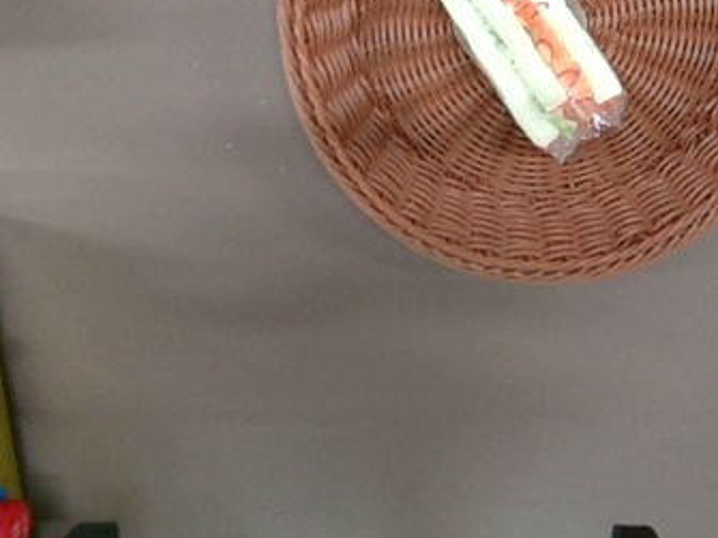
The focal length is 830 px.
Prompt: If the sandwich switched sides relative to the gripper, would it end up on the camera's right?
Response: no

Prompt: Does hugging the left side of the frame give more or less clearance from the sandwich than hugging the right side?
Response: more

